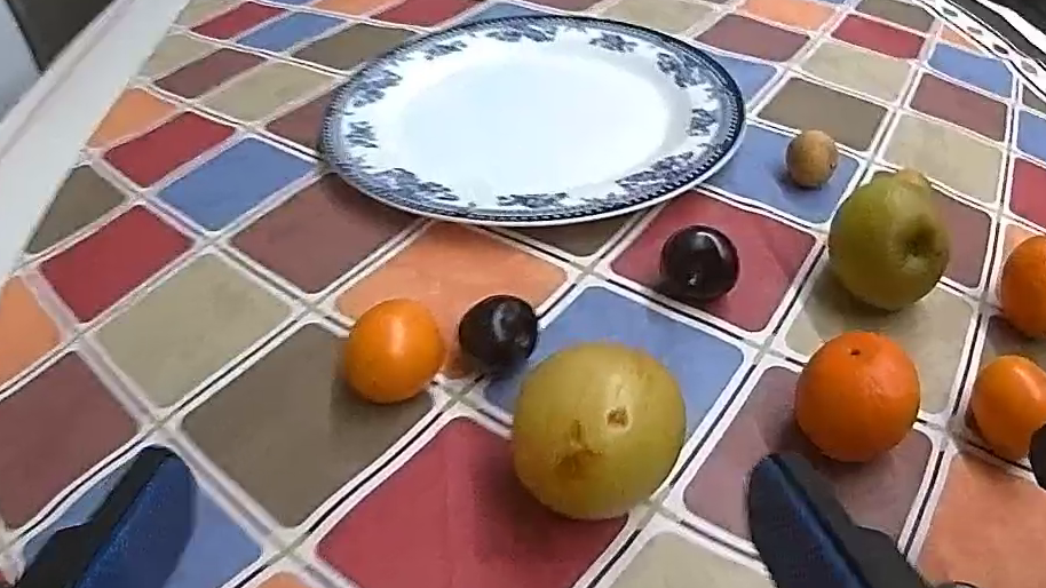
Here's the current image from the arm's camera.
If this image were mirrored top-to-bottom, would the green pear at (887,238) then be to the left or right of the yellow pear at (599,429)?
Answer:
right
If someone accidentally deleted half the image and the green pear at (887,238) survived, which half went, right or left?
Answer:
left
